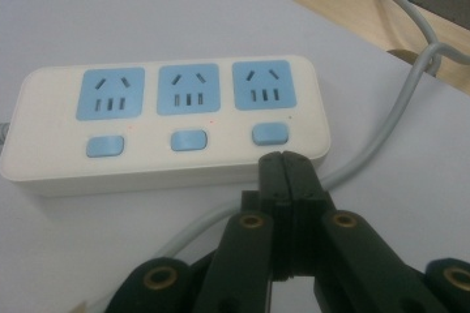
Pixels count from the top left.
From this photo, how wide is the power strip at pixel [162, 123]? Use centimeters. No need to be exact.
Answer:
7
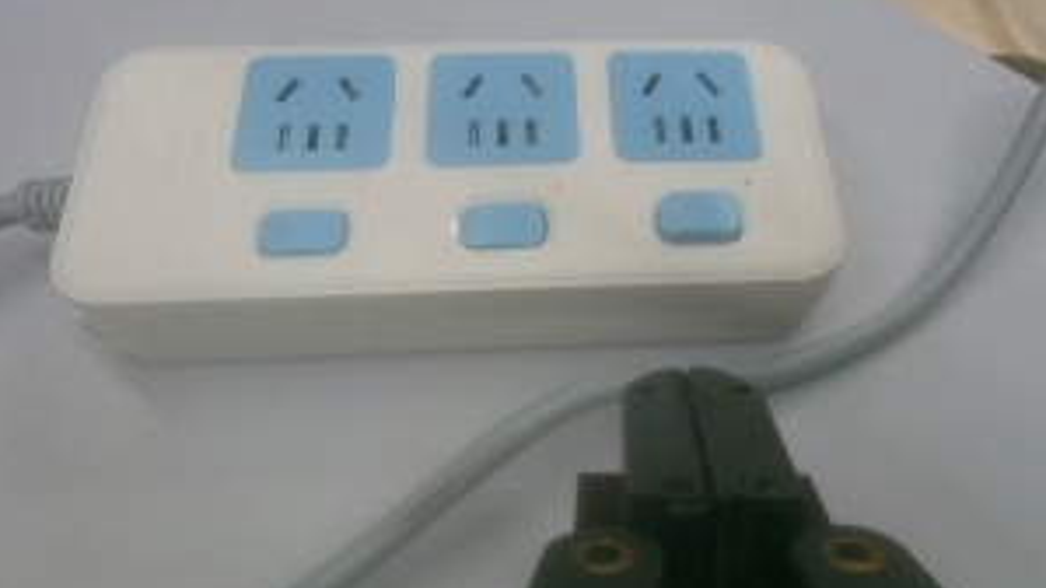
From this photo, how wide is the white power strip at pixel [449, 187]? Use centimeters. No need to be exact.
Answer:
7
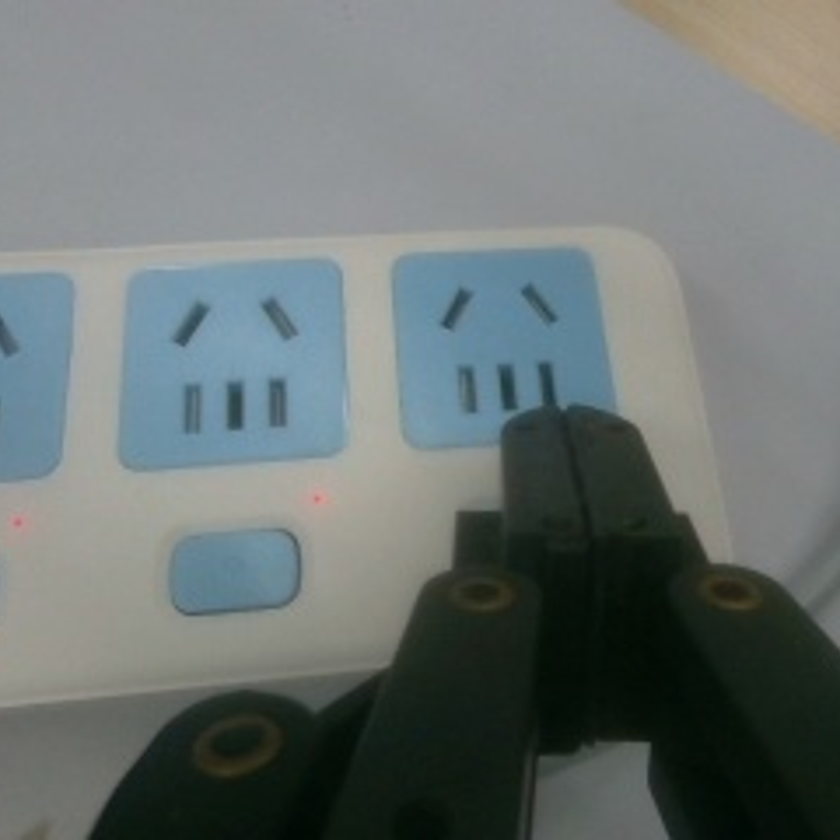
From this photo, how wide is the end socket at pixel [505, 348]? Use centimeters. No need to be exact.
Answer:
3
